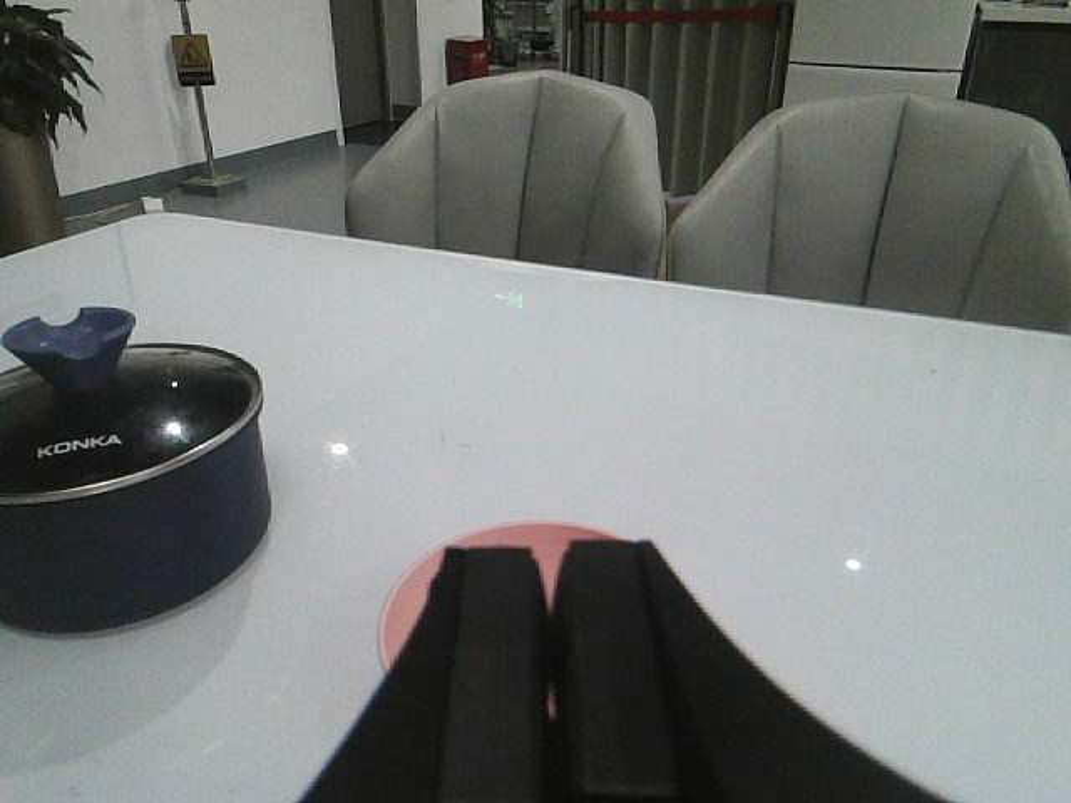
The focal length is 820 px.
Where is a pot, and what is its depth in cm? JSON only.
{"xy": [136, 501], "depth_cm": 39.2}
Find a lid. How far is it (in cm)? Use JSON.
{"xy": [106, 430], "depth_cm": 40.7}
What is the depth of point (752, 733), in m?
0.071
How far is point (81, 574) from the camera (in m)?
0.400
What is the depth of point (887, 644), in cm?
41.6
